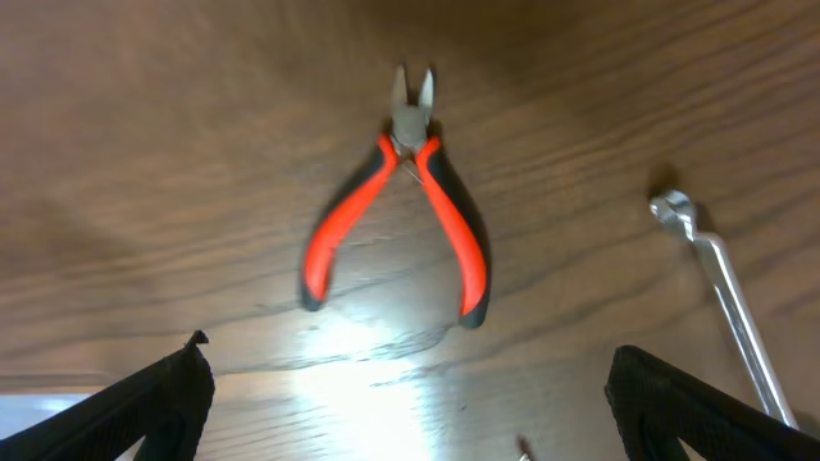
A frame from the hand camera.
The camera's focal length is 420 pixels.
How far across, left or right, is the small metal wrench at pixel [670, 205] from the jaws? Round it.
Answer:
11 centimeters right
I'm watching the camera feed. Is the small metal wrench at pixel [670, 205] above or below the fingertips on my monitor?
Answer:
above
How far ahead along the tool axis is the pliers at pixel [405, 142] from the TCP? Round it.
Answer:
approx. 10 centimeters
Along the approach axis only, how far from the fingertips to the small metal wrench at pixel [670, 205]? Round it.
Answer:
approx. 9 centimeters
